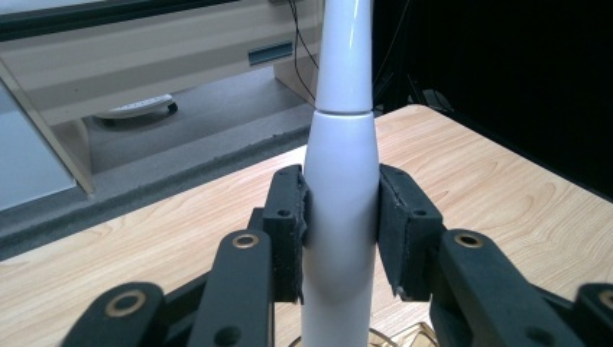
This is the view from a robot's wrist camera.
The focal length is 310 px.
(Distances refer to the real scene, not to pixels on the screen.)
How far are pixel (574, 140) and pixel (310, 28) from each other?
Approx. 1096 mm
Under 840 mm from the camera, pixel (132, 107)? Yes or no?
No
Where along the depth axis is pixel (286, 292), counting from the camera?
Approx. 78 mm
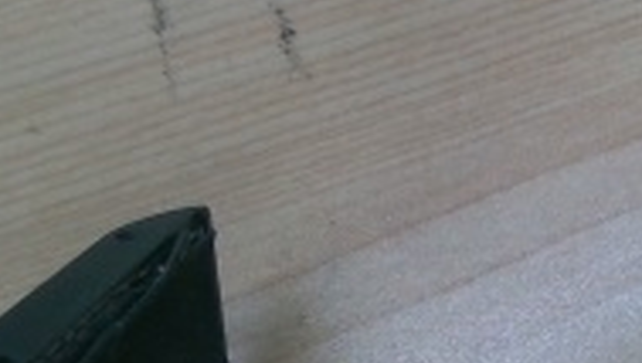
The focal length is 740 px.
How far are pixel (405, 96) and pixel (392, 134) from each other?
Approx. 7 mm
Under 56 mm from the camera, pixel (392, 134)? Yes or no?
No
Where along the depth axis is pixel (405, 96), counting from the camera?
Approx. 122 mm
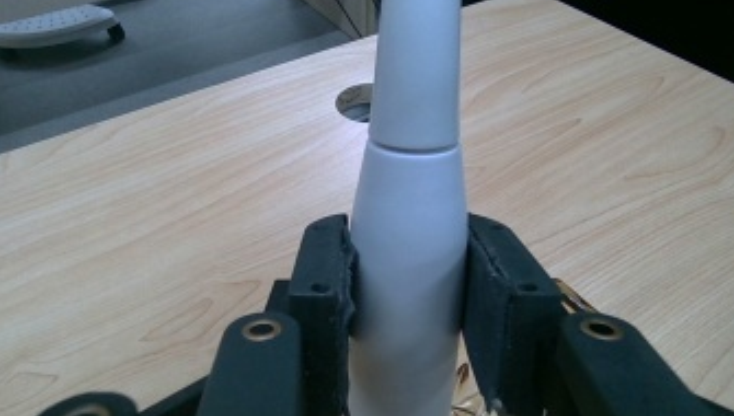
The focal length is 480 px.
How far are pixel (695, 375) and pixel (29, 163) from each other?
Approx. 393 mm
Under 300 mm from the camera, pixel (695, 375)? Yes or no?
Yes
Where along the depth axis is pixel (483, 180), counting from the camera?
Approx. 295 mm
